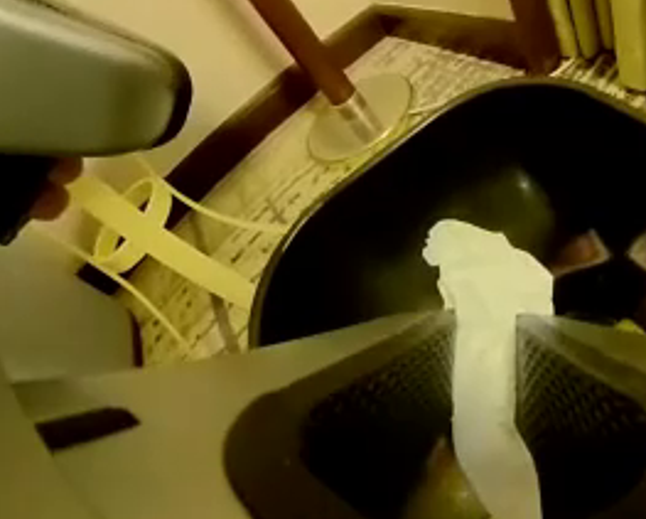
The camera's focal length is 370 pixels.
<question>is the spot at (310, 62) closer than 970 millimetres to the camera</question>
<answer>Yes.</answer>
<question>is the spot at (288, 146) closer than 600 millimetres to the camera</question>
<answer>No.</answer>
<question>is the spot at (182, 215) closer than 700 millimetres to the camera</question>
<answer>No.</answer>
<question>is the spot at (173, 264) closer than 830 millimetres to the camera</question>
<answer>Yes.</answer>
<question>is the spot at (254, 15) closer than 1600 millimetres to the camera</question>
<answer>Yes.</answer>
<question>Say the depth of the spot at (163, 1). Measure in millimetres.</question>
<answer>The depth is 764 millimetres.</answer>
